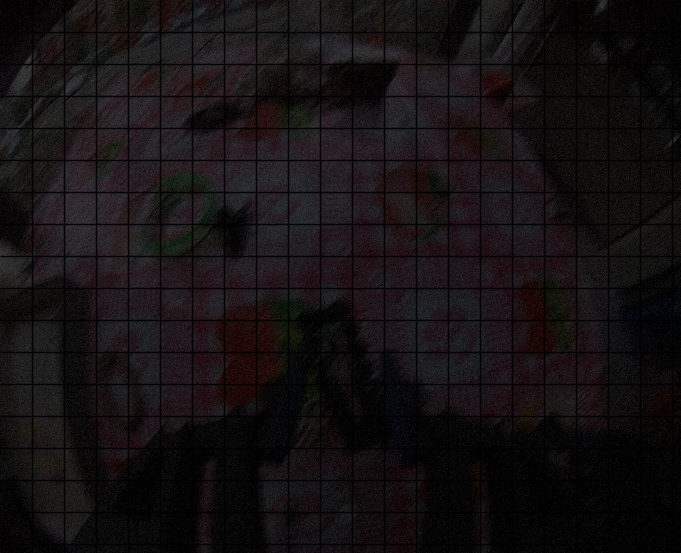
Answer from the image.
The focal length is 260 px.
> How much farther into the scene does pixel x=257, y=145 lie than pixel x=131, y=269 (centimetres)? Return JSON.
{"answer_cm": 5.9}
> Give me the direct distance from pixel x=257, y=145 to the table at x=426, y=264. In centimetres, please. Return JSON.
{"answer_cm": 19.8}
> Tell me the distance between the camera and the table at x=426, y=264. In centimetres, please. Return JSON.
{"answer_cm": 20.3}
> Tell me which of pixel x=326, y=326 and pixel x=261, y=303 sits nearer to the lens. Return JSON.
{"answer": "pixel x=326, y=326"}
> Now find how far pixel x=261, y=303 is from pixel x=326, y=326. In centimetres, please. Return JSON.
{"answer_cm": 7.3}
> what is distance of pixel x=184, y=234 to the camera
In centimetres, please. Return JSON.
{"answer_cm": 19.2}
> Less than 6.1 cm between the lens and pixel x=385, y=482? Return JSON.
{"answer": false}
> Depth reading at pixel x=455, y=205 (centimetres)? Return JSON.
{"answer_cm": 23.2}
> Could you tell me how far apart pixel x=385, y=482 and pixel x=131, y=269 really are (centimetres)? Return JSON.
{"answer_cm": 26.4}
